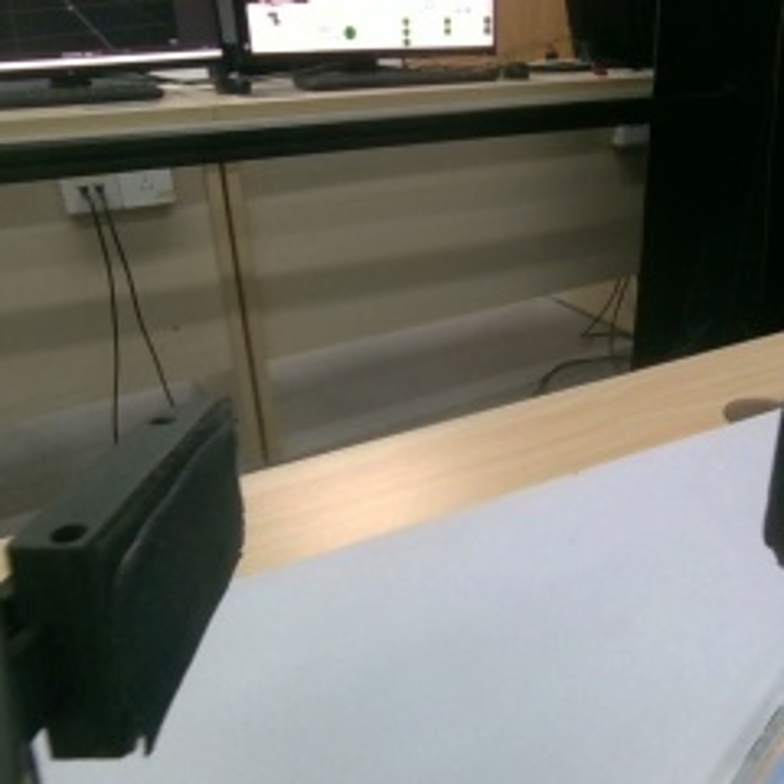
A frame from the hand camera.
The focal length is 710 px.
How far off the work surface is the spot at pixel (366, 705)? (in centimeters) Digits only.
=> 0.0
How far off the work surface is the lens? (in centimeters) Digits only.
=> 19.0
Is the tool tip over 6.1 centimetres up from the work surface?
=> Yes
